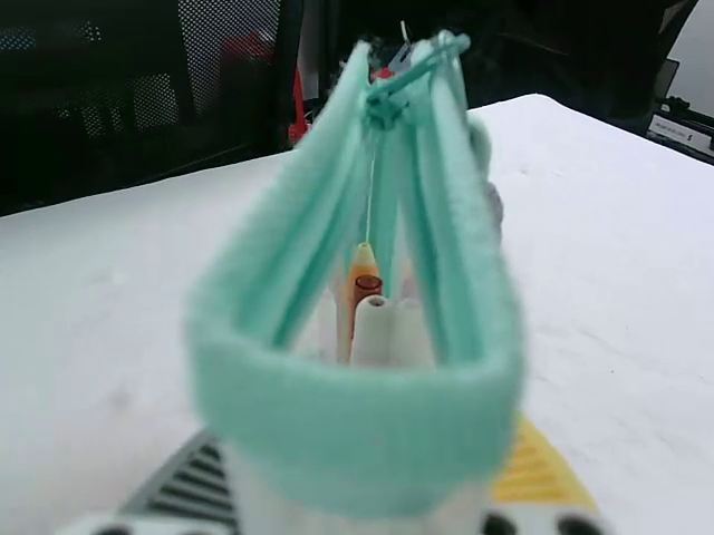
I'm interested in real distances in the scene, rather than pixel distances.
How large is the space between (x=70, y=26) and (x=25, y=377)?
0.364 metres

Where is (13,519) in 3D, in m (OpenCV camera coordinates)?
(-0.155, 0.114, 0.224)

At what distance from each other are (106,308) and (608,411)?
31.8 centimetres

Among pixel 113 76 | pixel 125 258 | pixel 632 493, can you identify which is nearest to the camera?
pixel 632 493

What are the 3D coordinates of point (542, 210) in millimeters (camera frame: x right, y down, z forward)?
(168, -52, 458)

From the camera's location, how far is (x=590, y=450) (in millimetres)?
270

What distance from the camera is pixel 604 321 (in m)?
0.349

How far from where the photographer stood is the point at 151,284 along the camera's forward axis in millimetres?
356

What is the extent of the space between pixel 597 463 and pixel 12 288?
1.257 feet

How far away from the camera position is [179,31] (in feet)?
1.795

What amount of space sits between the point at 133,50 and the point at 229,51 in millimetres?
110

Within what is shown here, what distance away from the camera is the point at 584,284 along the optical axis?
37.8 centimetres

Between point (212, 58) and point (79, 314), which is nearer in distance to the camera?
point (79, 314)

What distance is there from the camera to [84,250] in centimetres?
38.7

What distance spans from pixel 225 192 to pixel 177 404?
23.4 centimetres

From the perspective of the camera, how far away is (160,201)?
448 millimetres

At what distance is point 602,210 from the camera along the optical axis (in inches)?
18.24

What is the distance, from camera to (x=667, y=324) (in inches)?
13.78

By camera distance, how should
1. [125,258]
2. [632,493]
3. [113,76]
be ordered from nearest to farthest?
[632,493]
[125,258]
[113,76]

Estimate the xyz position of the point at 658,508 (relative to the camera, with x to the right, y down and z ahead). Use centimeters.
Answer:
(14.8, 11.9, 24.7)

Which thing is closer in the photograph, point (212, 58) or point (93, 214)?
point (93, 214)

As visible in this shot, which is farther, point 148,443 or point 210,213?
point 210,213

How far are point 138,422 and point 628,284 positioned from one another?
0.347m
